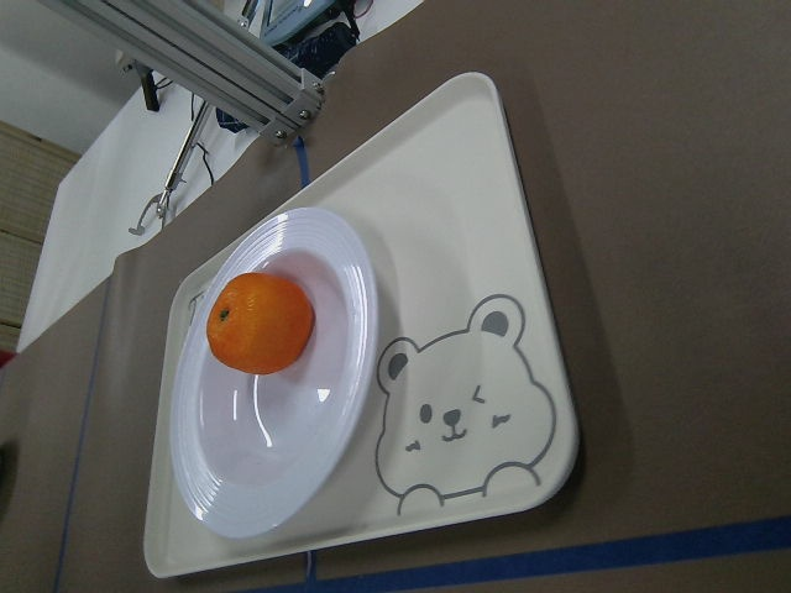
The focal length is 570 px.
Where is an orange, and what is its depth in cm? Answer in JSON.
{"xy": [258, 324], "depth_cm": 38.0}
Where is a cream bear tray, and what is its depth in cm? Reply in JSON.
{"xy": [494, 224], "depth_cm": 32.8}
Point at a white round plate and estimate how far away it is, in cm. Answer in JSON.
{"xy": [271, 456], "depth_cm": 40.2}
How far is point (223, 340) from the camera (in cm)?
38.2
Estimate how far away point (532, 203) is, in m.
0.32
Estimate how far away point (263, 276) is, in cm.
40.2
